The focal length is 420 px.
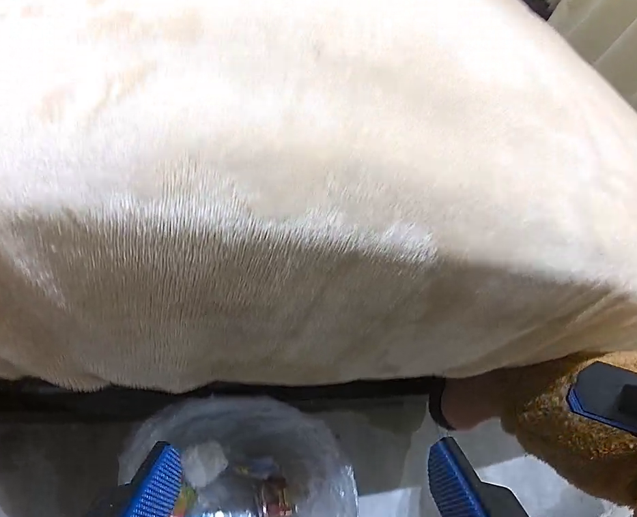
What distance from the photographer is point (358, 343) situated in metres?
0.23

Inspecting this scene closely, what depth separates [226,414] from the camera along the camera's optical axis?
1.349 ft

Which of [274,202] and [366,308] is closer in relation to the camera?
[274,202]

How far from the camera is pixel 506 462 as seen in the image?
661mm

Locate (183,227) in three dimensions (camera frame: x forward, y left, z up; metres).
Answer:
(0.138, 0.045, 0.012)

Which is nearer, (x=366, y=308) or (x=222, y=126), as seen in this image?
(x=222, y=126)

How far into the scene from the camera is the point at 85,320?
0.15 metres

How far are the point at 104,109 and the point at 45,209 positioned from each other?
0.130 ft

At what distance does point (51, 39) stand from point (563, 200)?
0.908ft

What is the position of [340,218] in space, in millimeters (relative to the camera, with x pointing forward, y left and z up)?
(162, -8, 15)

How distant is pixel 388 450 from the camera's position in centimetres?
58.6

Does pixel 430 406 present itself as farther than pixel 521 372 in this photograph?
Yes

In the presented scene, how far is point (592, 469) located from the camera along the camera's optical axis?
0.29m

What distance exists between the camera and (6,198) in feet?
0.36

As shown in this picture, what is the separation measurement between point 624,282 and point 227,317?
294 millimetres

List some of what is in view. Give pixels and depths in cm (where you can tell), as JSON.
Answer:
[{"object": "clear trash bag", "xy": [248, 505]}, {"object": "cream cushion", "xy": [203, 160], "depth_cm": 13.9}]

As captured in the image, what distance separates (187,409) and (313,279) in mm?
271

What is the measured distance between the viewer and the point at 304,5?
196 millimetres
